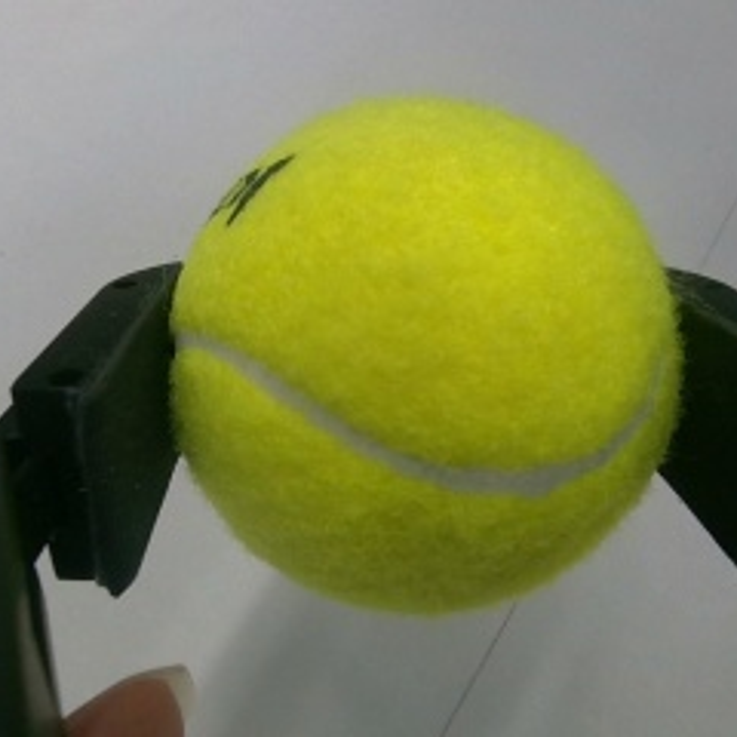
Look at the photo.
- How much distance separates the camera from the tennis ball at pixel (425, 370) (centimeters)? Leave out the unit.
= 7.3
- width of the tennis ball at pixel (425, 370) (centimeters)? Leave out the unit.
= 6.7
